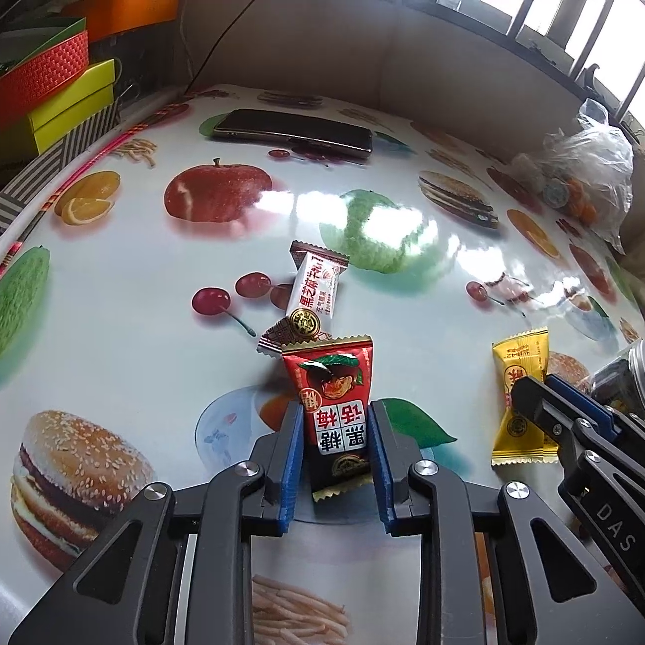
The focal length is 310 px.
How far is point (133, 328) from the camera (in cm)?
13.4
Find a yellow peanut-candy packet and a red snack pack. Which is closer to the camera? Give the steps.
Yellow peanut-candy packet: pixel (523, 354), depth ≈ 15.3 cm
Red snack pack: pixel (330, 372), depth ≈ 12.3 cm
Compare the depths: 12.3 < 15.3
Closer to the camera: red snack pack
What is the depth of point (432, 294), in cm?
18.9
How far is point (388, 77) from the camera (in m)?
0.348
